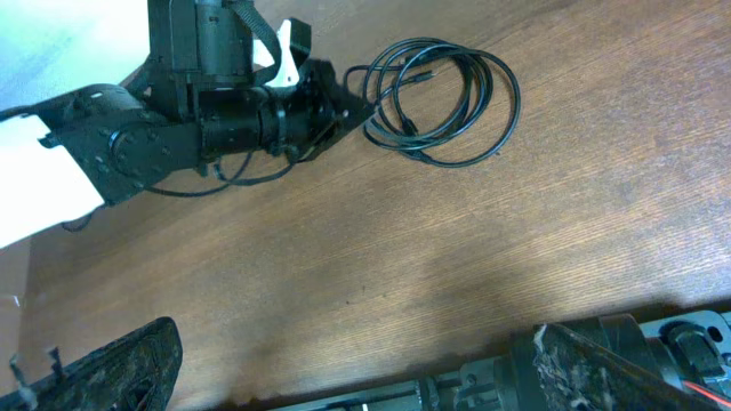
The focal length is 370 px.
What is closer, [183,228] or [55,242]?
[183,228]

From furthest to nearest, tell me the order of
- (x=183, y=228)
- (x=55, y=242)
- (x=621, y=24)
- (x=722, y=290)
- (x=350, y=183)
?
(x=55, y=242), (x=183, y=228), (x=350, y=183), (x=621, y=24), (x=722, y=290)

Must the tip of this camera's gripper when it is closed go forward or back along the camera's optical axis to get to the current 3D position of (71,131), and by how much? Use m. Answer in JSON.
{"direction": "forward", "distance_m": 0.127}

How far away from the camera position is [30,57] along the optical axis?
768 millimetres

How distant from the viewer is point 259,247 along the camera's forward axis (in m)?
0.536

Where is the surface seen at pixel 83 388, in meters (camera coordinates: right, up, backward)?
(-0.048, -0.032, -0.063)

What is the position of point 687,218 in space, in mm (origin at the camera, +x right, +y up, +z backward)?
(272, -12, -307)

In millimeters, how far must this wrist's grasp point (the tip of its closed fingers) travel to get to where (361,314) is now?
350

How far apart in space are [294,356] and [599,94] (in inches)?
17.67

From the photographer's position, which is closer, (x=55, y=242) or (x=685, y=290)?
(x=685, y=290)

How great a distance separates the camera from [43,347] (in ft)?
2.511

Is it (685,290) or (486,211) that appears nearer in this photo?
(685,290)

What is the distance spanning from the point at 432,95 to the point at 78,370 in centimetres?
44.2

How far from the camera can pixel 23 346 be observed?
0.807 m

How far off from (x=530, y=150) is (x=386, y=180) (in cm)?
16.5

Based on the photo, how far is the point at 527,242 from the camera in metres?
0.363

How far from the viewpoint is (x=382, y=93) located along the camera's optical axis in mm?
486

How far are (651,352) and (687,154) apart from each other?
227 millimetres

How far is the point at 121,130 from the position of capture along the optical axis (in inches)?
9.14

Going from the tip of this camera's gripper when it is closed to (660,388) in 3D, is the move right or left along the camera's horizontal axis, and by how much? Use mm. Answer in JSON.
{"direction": "right", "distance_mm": 50}

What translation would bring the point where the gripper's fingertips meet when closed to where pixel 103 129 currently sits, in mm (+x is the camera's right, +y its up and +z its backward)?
(-159, 81, -131)

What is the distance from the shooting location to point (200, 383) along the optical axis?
0.530 m

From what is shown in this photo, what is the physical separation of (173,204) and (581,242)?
0.631 metres

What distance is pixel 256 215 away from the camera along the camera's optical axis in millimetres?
553

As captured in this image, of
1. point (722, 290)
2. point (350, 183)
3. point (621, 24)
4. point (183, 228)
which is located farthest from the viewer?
point (183, 228)

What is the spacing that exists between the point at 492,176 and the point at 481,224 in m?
0.053

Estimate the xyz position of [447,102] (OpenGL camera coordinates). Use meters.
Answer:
(0.101, 0.121, -0.440)
